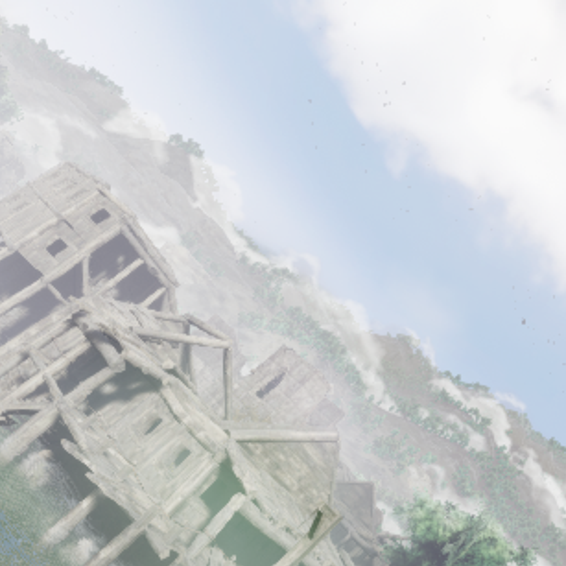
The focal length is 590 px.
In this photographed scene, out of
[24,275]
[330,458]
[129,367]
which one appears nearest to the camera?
[330,458]

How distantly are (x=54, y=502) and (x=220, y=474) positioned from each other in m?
5.40

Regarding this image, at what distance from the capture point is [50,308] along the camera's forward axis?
3741cm

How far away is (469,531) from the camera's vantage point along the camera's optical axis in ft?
101

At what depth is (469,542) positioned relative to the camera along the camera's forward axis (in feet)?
106

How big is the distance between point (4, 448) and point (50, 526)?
3789 mm

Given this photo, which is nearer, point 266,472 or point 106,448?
point 106,448

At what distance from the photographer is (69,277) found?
1477 inches

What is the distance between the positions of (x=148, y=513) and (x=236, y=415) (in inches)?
1003

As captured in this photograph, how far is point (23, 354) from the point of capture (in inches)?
997

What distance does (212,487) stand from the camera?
24172 mm

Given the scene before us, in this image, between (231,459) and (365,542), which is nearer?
(231,459)

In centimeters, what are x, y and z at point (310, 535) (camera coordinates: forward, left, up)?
(1360, -68, -611)

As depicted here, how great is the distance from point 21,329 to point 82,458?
20.4m

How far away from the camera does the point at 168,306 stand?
40905mm

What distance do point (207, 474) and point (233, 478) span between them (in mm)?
1565

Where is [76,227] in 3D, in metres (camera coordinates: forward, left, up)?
(35.05, 10.82, 2.65)

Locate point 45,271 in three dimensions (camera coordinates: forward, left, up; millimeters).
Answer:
(34887, 12476, 247)

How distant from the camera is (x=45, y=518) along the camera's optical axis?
18.7m

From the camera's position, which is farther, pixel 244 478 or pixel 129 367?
pixel 129 367

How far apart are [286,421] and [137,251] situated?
14.6 meters

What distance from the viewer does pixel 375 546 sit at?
136ft

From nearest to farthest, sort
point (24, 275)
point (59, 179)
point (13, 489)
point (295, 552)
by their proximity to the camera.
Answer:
point (295, 552), point (13, 489), point (24, 275), point (59, 179)
